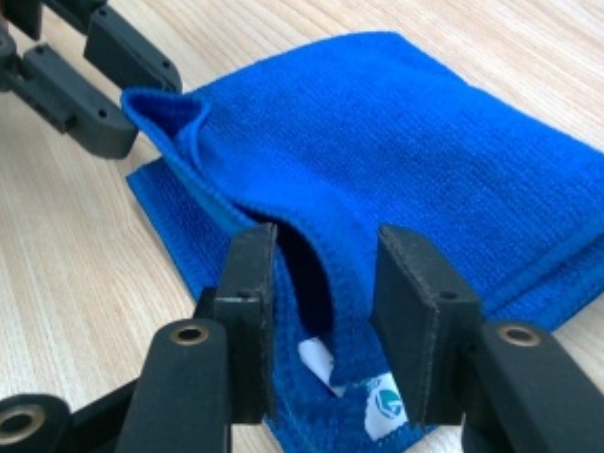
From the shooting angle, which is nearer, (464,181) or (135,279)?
(464,181)

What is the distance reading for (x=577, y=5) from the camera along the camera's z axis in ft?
0.808

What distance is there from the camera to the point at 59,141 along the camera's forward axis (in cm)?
23.3

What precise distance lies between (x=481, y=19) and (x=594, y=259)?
0.167 metres

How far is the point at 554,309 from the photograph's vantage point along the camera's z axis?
0.432 ft

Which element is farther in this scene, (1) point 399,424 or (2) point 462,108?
(2) point 462,108

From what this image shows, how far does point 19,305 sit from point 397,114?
0.168m

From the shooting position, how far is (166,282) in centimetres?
17.7

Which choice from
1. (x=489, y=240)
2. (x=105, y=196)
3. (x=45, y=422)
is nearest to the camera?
(x=45, y=422)

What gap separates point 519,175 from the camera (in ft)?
0.500

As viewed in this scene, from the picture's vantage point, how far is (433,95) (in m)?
0.175

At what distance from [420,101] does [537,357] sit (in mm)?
130

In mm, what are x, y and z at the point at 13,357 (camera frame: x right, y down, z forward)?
(-109, 50, 167)

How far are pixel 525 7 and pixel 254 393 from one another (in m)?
0.263

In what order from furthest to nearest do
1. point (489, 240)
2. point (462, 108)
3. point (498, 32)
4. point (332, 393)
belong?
1. point (498, 32)
2. point (462, 108)
3. point (489, 240)
4. point (332, 393)

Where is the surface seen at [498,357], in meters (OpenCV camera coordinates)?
(0.027, 0.018, 0.062)

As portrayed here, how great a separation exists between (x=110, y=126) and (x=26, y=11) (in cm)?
9.1

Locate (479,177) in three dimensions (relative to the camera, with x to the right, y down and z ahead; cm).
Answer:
(6.0, -1.7, 15.8)

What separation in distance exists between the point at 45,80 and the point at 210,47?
14.3 centimetres

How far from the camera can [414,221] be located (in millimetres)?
164

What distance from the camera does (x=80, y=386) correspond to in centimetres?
15.7

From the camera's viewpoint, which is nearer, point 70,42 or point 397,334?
point 397,334

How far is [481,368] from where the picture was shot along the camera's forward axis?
0.215 ft
